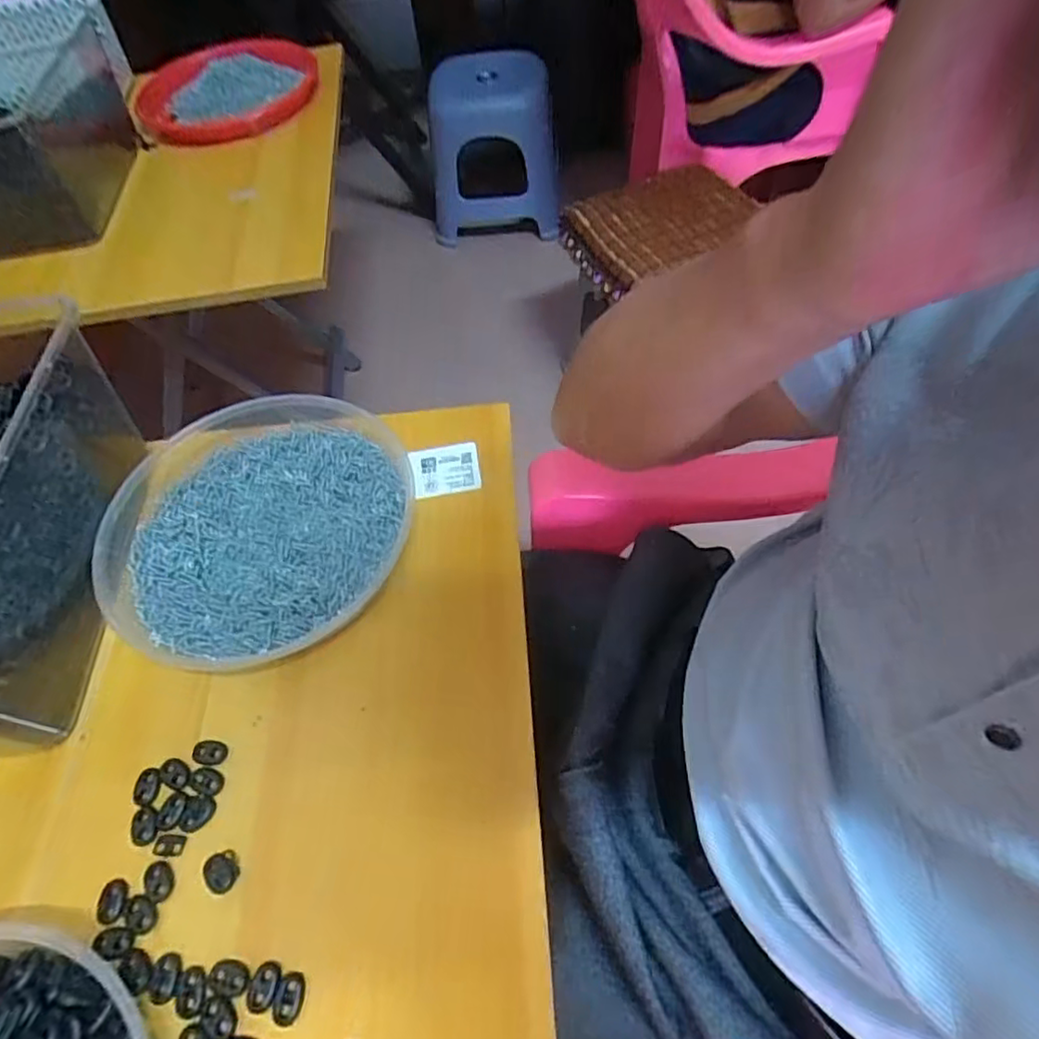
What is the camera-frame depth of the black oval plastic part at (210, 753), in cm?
39.4
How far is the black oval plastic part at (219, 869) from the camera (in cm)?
35.8
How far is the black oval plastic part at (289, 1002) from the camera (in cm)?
32.3
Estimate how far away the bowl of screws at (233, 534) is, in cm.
46.8
